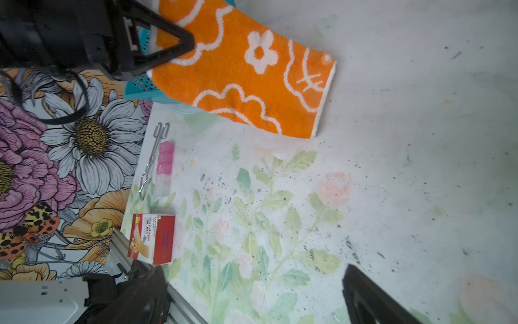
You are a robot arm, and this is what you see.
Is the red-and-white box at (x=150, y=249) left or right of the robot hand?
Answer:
Left.
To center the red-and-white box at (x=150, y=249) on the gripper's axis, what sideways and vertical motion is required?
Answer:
Left: 23.6 cm; down: 24.9 cm.
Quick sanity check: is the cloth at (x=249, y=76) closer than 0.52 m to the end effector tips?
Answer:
Yes.
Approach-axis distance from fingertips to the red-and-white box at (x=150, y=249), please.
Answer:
23.8 cm.
